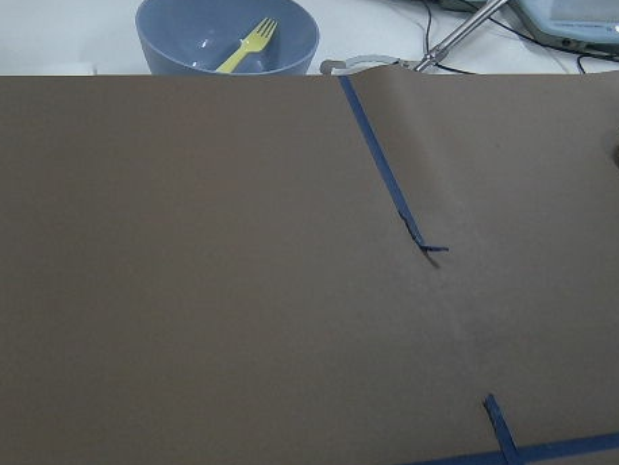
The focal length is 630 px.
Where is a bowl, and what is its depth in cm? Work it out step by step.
Position in the image: (195, 22)
Endpoints: (137, 27), (316, 27)
Apparent span = 316 - 137 = 179 px
Real span ~ 19.3 cm
Depth = focal length * real span / apparent span = 630 * 19.3 / 179 = 67.9 cm
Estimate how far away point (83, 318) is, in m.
0.396
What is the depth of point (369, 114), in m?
0.577
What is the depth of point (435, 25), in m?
0.922
